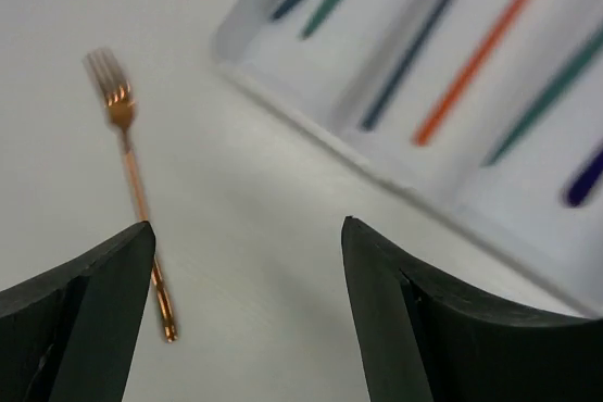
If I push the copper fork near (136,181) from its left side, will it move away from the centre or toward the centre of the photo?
Toward the centre
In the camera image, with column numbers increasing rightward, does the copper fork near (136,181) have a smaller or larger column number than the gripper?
Smaller
